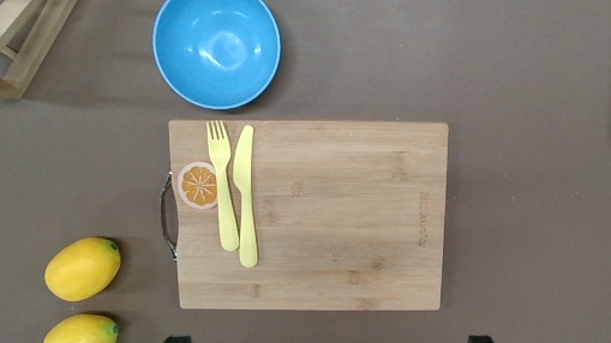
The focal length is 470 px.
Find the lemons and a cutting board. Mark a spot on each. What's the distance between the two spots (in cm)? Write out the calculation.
Lemons: pixel (79, 269), depth ≈ 53.0 cm
Cutting board: pixel (310, 214), depth ≈ 56.5 cm
Difference across the image ≈ 26.9 cm
Depth difference = 56.5 - 53.0 = 3.5 cm
Distance = √(difference across the image² + depth difference²) = √(26.9² + 3.5²) = 27.1 cm
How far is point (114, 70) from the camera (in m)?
0.543
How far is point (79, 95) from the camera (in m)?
0.548
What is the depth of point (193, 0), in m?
0.493
